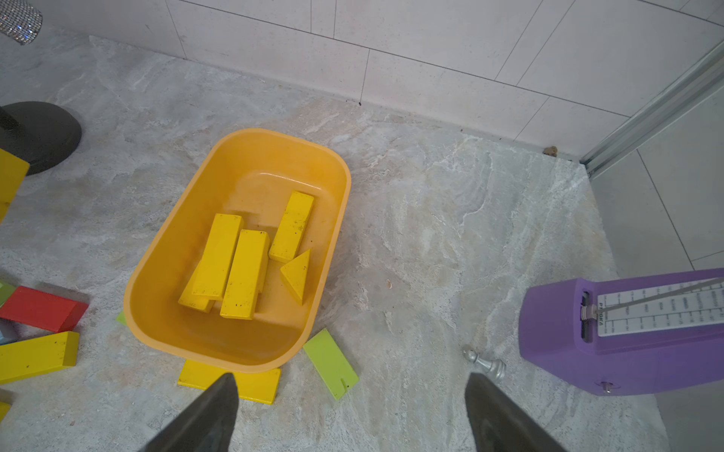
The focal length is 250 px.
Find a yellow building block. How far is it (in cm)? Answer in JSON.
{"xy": [287, 239], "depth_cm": 31.1}
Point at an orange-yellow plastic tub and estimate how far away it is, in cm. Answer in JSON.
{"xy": [257, 165], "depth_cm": 35.3}
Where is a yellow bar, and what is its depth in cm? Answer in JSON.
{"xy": [247, 274], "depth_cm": 27.1}
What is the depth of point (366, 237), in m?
0.345
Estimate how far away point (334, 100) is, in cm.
45.4
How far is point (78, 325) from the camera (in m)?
0.260
